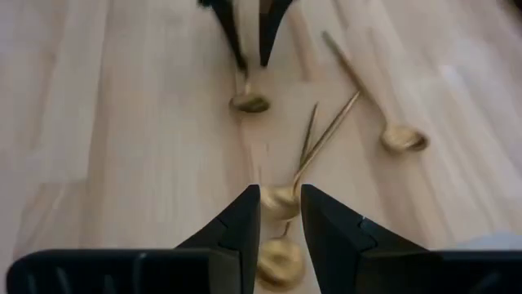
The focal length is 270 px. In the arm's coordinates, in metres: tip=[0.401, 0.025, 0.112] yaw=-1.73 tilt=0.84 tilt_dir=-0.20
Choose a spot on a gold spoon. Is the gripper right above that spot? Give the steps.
Gold spoon: at (403, 139)
Where the gripper would land: (266, 238)
Gap right in the image ≈ 0.129 m
Gap up in the image ≈ 0.089 m
Image right, in the arm's axes = (cos(yaw), sin(yaw)) = (cos(-1.73), sin(-1.73)) = (-0.159, -0.987)
Image up, in the arm's axes = (-sin(yaw), cos(yaw)) = (0.987, -0.159)
Move = gap right × image right + gap up × image up = 0.129 × (-0.159, -0.987) + 0.089 × (0.987, -0.159) = (0.067, -0.141) m
New position = tip + move = (0.401, 0.025) + (0.067, -0.141) = (0.468, -0.116) m
Distance to move = √(0.067² + (-0.141)²) = 0.156 m
Lined up (within 0.02 m)? 0.156 ≥ 0.02, so no
